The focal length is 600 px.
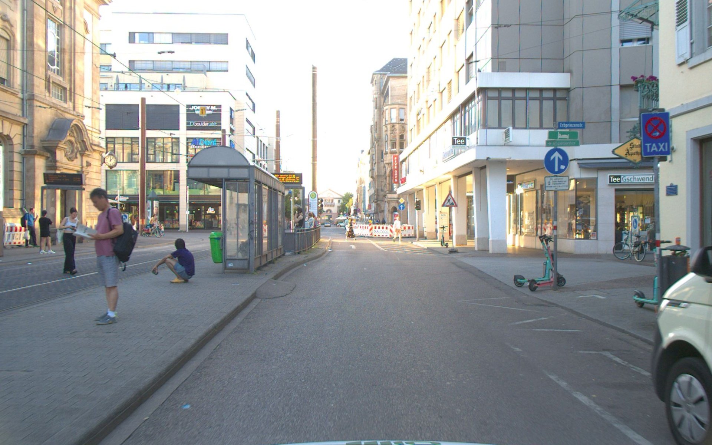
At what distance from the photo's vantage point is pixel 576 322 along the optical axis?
31.3 feet

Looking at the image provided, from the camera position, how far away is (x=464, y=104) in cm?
3205

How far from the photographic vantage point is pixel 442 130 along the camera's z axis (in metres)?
38.7

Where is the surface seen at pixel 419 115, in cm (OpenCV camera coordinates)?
(534, -915, 5533)

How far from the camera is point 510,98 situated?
92.7 ft

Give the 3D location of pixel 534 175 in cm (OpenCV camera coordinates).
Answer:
(959, -232, 3328)

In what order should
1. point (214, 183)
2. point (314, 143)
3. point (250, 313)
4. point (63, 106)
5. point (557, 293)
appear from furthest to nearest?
point (314, 143) → point (63, 106) → point (214, 183) → point (557, 293) → point (250, 313)

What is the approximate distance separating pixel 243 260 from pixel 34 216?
20242 mm

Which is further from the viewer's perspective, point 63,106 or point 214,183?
point 63,106

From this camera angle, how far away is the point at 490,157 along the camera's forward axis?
2747 centimetres

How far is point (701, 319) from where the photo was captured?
163 inches

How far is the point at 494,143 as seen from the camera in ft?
91.7

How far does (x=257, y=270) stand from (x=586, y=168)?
1797cm

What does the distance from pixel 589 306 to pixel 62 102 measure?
34.1 meters

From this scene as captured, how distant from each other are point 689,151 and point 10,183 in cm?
3093

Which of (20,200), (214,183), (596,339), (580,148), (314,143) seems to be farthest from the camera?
(314,143)

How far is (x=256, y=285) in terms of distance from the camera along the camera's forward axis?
12.4m

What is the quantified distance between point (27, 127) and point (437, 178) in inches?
980

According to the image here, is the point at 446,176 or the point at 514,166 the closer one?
the point at 514,166

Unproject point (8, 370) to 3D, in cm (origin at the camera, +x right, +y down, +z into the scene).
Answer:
(-311, 127, 528)

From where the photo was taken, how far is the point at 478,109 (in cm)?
2898

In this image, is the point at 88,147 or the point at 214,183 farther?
the point at 88,147

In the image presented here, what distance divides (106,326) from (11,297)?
4834mm
